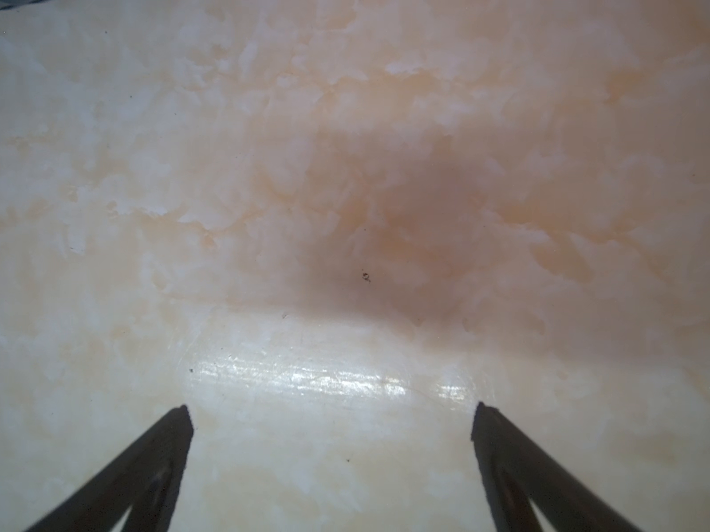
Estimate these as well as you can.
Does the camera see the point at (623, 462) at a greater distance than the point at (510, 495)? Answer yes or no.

Yes

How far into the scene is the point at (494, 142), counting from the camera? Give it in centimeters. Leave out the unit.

14.7

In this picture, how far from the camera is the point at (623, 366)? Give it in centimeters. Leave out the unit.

15.4

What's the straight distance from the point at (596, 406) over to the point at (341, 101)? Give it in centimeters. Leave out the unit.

18.6

